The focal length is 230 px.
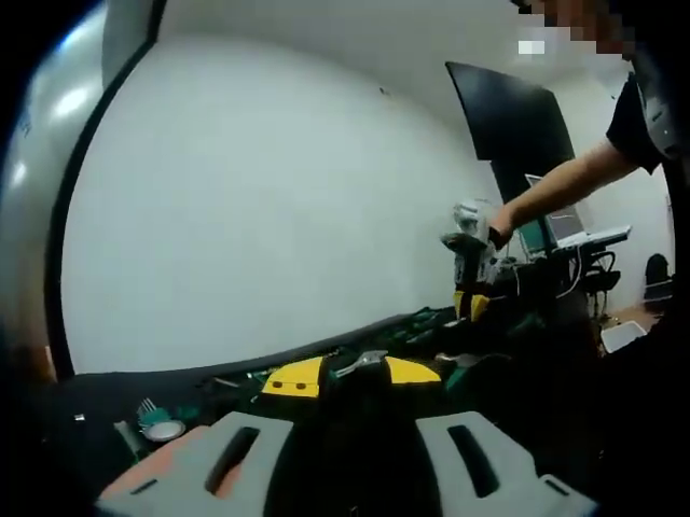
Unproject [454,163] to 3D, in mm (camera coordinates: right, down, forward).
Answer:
(872, -795, 1650)

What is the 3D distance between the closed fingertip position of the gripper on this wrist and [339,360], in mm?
223

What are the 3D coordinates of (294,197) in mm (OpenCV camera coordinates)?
(-190, -210, 754)

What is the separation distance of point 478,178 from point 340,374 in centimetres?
233.9

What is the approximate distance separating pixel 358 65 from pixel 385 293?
162.6 cm

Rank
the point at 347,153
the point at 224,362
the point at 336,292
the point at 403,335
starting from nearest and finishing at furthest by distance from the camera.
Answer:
the point at 403,335 → the point at 224,362 → the point at 336,292 → the point at 347,153

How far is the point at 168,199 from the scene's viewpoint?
495 mm

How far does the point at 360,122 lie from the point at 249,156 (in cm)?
67.9

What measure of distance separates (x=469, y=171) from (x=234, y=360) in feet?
7.307

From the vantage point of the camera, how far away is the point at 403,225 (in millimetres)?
1060

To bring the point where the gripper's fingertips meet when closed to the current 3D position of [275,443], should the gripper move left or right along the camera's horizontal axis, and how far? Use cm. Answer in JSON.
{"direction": "left", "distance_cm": 1.8}

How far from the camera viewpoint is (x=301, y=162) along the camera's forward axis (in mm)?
801

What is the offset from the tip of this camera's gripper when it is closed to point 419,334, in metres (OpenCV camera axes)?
(0.127, 0.085, 0.254)

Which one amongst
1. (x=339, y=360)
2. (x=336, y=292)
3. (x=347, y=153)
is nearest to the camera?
(x=339, y=360)

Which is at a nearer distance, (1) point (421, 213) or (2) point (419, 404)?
(2) point (419, 404)

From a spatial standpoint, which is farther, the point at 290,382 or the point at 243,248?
the point at 243,248

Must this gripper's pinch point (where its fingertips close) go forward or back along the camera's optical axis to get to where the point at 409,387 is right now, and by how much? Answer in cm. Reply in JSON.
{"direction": "back", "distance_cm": 4.7}

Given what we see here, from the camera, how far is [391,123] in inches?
48.97

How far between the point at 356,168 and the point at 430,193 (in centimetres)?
55.6

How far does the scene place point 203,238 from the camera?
1.792 ft

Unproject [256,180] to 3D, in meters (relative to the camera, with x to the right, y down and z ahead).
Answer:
(-0.311, -0.258, 0.680)

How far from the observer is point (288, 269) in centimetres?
68.8

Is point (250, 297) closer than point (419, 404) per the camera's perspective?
No

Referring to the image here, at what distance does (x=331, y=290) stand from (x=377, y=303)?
212mm

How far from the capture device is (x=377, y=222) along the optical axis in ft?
3.153

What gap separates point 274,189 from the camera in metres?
0.715

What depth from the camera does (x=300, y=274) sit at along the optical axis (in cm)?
70.8
